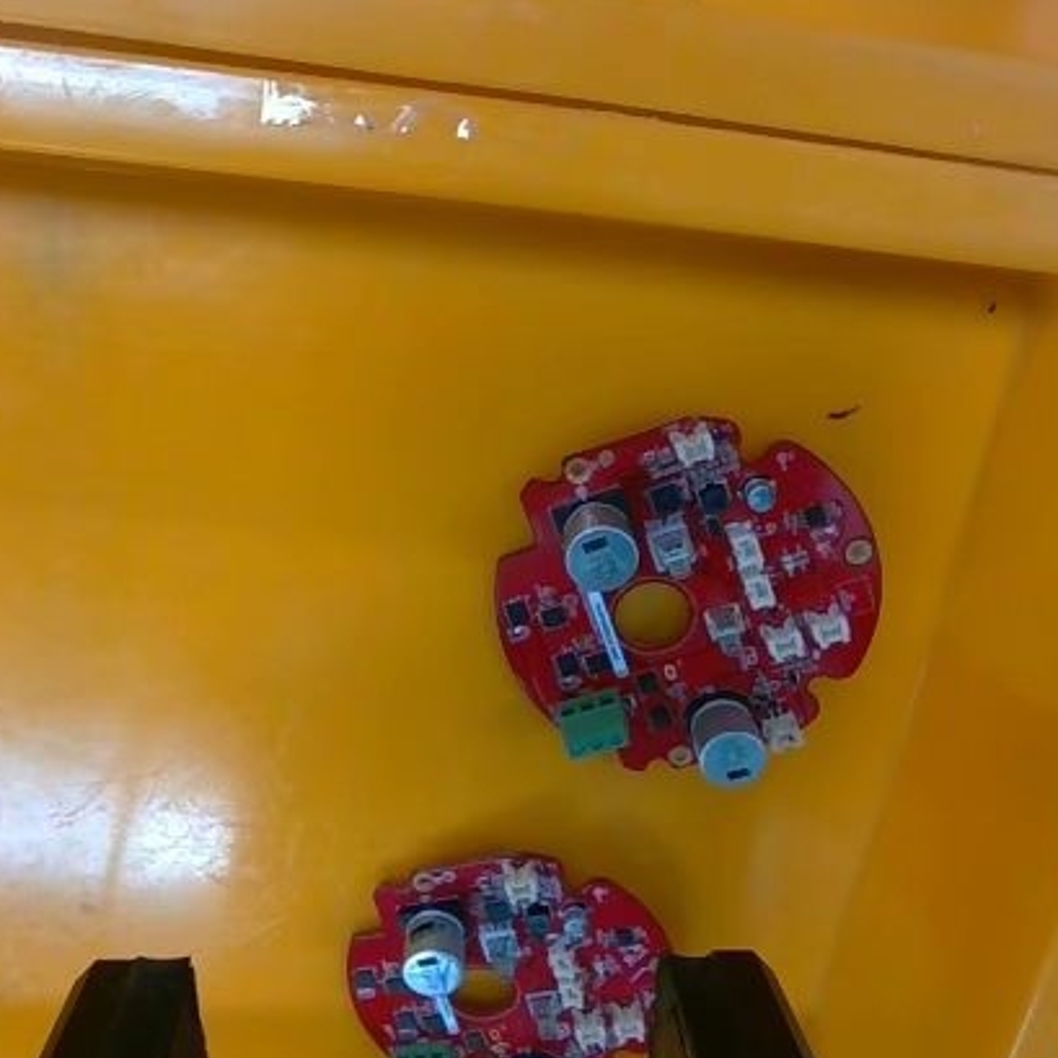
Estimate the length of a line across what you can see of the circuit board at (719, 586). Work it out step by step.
Actual size ≈ 9.1 cm
Edges: (497, 624), (877, 560)
Apparent size = √((877 − 497)² + (624 − 560)²) = 385 px
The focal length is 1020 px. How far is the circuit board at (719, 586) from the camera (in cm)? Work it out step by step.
Depth = focal length × actual size ÷ apparent size = 1020 × 9.1 ÷ 385 = 24.1 cm
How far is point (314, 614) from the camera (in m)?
0.25
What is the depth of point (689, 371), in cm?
23.5
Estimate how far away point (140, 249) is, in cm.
21.6
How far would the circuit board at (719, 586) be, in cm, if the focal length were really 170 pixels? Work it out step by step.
Depth = focal length × actual size ÷ apparent size = 170 × 9.1 ÷ 385 = 4.0 cm
